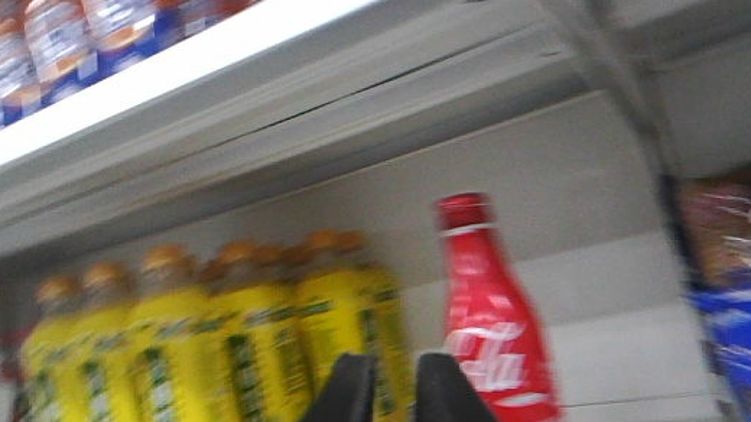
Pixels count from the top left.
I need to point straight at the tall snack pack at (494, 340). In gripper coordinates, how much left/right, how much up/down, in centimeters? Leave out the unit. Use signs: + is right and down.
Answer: 5.3, 11.4
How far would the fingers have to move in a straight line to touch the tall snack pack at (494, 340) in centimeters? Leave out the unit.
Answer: 25.2
